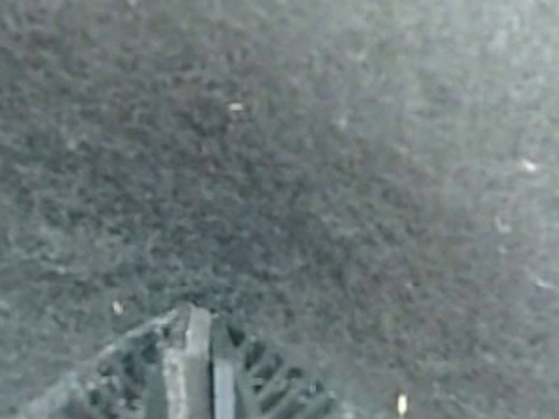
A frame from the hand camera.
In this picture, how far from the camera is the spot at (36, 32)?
4.7 inches

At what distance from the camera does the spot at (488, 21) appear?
4.8 inches

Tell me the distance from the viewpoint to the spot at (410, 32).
4.8 inches

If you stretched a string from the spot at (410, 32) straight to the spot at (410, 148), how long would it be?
0.7 inches

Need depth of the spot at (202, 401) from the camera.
4.8 inches

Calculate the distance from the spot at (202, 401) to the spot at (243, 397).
0.5 inches

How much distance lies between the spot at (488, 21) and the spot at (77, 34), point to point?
2.3 inches

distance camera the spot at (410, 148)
5.0 inches

